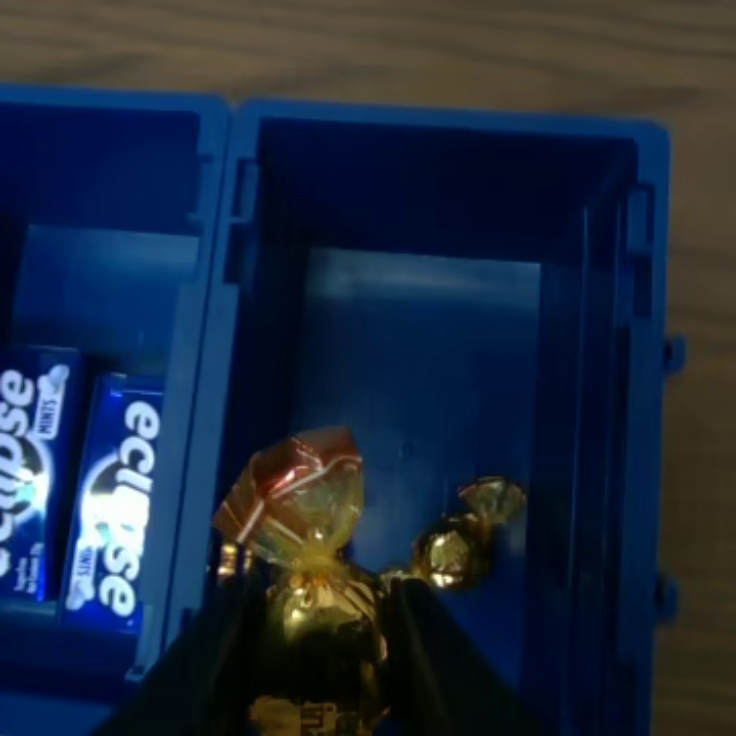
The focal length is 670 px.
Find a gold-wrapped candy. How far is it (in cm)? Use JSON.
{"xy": [450, 548], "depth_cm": 20.3}
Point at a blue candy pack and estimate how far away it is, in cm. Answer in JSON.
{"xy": [23, 397], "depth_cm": 20.6}
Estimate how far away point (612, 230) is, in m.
0.16
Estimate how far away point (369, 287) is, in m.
0.23
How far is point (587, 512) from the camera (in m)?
0.16
